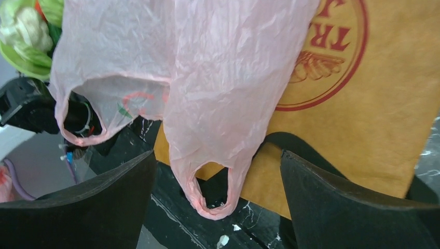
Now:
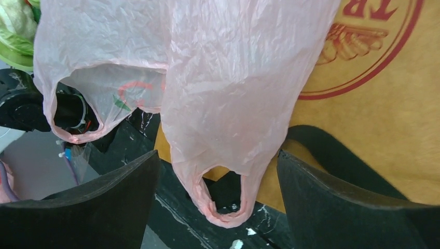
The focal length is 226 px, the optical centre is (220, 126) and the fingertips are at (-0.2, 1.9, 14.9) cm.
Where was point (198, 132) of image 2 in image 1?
[194, 132]
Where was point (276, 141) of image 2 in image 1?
[255, 141]
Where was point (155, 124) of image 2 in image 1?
[155, 130]
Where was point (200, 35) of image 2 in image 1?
[198, 57]
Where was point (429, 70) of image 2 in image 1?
[375, 90]
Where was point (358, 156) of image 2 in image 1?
[325, 158]
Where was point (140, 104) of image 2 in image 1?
[141, 111]
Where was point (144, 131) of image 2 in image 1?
[144, 137]
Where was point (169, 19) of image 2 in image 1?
[174, 43]
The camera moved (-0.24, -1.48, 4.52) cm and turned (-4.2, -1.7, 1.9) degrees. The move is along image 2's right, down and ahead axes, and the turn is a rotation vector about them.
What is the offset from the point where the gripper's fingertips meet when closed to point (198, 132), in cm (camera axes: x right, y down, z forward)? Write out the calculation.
Match in image 1: (194, 132)
Lens distortion: small
Corrected for the turn = (194, 132) rotated by (4.2, 1.7, -1.9) degrees = (201, 116)
Parallax in y = 116 - 132 = -16 px
Pixels from centre = 116 - 126 = -10 px
Depth = (focal length × move down - pixels from centre × move ahead) / parallax = (226 × (-1.48) - (-10) × 4.52) / (-16) = (-334.48 - (-45.2)) / (-16) = -289.28 / (-16) = 18.1 cm
Right of the camera = (x - centre x) × depth / focal length = (198 - 220) × 18.1 / 226 = -1.8 cm
Down from the camera = (y - centre y) × depth / focal length = (132 - 126) × 18.1 / 226 = 0.5 cm
Offset = (right, down, depth) - fingertips = (-1.8, 0.5, 18.1) - (-0.2, 1.9, 14.9) = (-1.6, -1.4, 3.2) cm
Between the fingers? no
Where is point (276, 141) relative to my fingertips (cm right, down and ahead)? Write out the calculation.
Match in image 1: (255, 141)
Lens distortion: small
Corrected for the turn = (255, 141) rotated by (4.2, 1.7, -1.9) degrees = (262, 123)
Parallax in y = 123 - 141 = -18 px
Pixels from centre = 123 - 126 = -3 px
Depth = (focal length × move down - pixels from centre × move ahead) / parallax = (226 × (-1.48) - (-3) × 4.52) / (-18) = (-334.48 - (-13.56)) / (-18) = -320.92 / (-18) = 17.8 cm
Right of the camera = (x - centre x) × depth / focal length = (276 - 220) × 17.8 / 226 = 4.4 cm
Down from the camera = (y - centre y) × depth / focal length = (141 - 126) × 17.8 / 226 = 1.2 cm
Offset = (right, down, depth) - fingertips = (4.4, 1.2, 17.8) - (-0.2, 1.9, 14.9) = (4.6, -0.7, 2.9) cm
Between the fingers? no
